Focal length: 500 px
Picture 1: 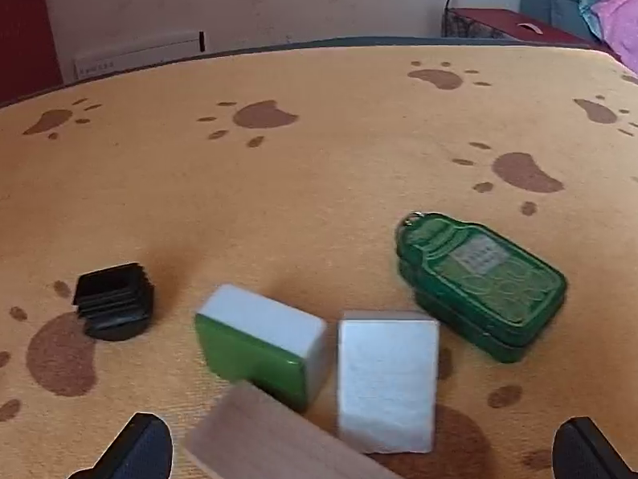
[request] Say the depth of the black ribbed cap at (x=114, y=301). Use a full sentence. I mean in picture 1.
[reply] The black ribbed cap at (x=114, y=301) appears at a camera distance of 163 mm.
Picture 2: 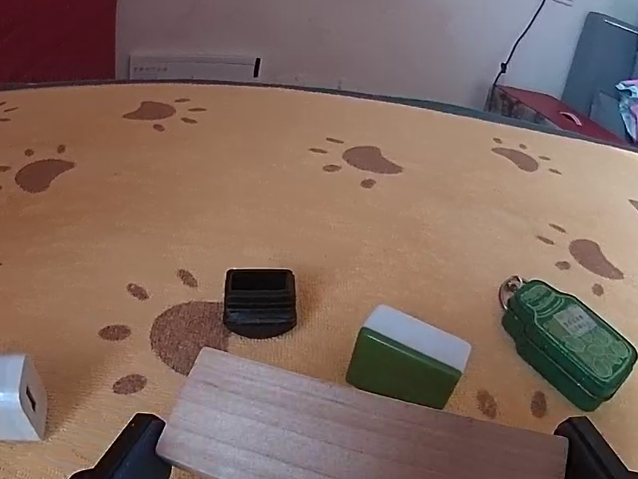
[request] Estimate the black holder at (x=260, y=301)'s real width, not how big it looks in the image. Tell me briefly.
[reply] The black holder at (x=260, y=301) measures 29 mm across.
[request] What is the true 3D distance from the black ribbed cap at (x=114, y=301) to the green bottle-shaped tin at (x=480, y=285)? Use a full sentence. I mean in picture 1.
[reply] The direct distance between the black ribbed cap at (x=114, y=301) and the green bottle-shaped tin at (x=480, y=285) works out to 133 mm.
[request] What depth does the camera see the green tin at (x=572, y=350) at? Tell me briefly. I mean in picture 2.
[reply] The depth of the green tin at (x=572, y=350) is 200 mm.
